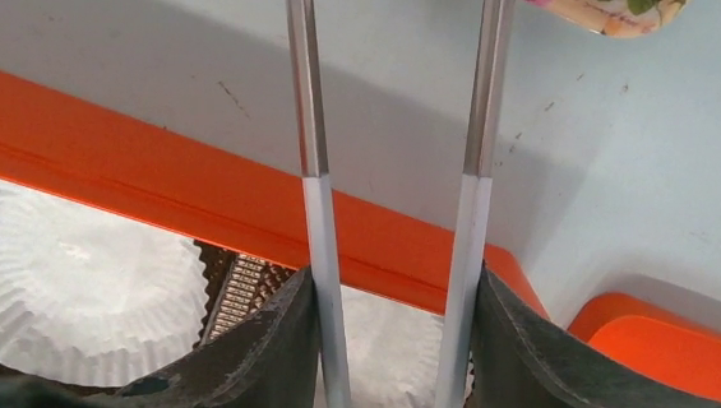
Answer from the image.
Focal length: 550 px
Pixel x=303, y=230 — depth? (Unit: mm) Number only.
167
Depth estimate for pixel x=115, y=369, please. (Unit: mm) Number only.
220
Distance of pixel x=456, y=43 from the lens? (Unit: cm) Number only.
18.7
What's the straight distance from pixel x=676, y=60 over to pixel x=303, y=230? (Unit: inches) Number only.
5.8
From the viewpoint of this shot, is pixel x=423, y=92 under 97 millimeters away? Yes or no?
No
